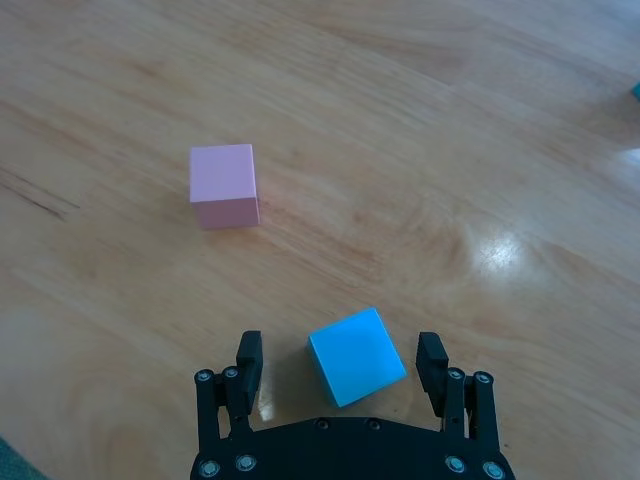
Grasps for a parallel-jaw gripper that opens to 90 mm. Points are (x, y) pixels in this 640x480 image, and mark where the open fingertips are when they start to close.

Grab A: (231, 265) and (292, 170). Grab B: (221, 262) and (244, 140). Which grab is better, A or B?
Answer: B

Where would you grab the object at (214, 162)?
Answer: [[176, 200], [279, 193]]

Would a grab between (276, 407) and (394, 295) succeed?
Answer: Yes

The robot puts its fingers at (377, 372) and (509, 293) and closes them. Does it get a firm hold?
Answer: No

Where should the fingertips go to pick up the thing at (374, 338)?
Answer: [[294, 387], [399, 337]]

